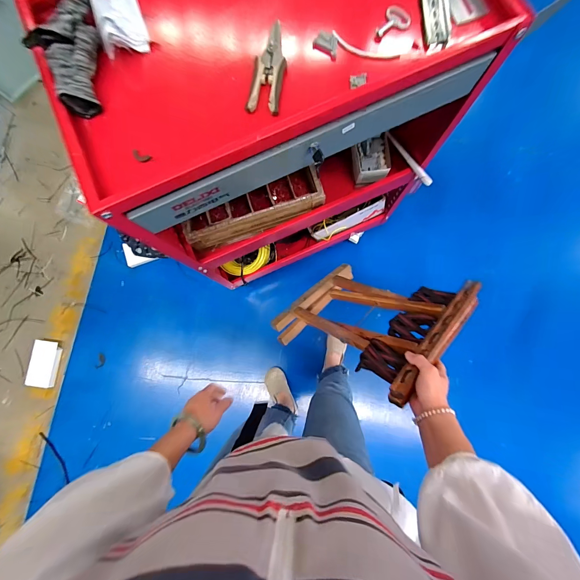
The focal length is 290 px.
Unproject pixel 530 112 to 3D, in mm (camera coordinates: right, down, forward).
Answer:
(1101, -816, 1344)

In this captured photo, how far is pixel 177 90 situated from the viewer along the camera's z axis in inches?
18.90

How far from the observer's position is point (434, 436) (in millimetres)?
422

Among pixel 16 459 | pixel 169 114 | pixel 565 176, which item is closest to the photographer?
pixel 169 114

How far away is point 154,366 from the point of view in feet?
4.274

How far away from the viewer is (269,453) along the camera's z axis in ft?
1.087

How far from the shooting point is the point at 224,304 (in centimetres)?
129.9

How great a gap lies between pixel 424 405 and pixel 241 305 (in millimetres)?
933

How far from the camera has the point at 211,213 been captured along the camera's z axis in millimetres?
808

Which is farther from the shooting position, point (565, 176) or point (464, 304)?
point (565, 176)

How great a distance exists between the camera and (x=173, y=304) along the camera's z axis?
135.8 cm

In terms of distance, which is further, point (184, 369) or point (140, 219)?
point (184, 369)

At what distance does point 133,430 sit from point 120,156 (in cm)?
118.3

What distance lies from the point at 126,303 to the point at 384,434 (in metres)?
1.254

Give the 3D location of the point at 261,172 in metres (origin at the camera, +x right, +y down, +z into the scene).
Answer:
(-0.049, -0.203, 0.507)

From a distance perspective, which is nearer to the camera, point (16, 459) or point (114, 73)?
point (114, 73)

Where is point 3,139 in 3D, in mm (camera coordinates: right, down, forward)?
(-1411, -740, 1442)

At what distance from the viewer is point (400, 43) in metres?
0.467

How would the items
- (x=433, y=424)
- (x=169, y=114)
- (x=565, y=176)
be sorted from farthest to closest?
(x=565, y=176) → (x=169, y=114) → (x=433, y=424)

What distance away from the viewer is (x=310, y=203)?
79.1 cm

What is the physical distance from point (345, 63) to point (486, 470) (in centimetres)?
60.9

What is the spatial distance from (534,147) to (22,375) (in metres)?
2.550

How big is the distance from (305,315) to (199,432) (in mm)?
363
